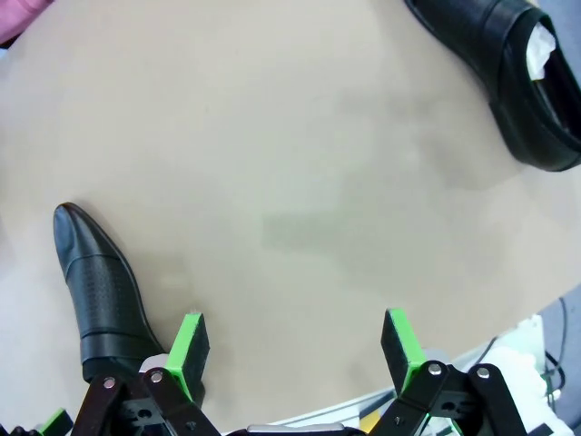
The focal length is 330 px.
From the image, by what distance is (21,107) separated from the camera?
0.298m

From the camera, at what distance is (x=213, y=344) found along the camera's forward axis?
0.331 m

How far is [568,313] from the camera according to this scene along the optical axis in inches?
16.79

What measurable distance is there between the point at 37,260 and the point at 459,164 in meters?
0.496

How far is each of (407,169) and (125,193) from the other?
27.3 cm

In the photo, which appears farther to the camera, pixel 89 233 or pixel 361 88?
pixel 89 233

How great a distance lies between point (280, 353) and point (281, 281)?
0.271 feet

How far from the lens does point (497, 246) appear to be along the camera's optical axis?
0.284 metres

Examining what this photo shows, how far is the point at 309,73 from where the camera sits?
0.269m

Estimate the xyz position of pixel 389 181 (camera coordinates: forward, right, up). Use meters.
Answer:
(0.282, 0.088, 0.038)

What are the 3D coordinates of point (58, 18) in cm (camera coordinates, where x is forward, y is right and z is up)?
(27.1, -28.3, 25.1)

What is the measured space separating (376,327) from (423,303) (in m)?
0.053

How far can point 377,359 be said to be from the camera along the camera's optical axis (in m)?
0.318

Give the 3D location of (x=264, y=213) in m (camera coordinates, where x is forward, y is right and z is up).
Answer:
(0.298, -0.023, 0.010)

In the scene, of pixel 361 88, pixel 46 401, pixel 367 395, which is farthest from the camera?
pixel 46 401

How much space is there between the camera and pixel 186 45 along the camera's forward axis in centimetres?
27.2

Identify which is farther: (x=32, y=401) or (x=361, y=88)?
(x=32, y=401)

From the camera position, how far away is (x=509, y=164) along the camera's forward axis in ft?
0.876

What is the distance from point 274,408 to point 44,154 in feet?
1.323

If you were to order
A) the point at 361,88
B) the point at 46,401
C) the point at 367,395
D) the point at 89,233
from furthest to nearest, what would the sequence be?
1. the point at 46,401
2. the point at 367,395
3. the point at 89,233
4. the point at 361,88

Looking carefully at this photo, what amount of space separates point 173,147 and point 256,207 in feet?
0.320

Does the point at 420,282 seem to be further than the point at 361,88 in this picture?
Yes

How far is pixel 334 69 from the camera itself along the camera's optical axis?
267 mm
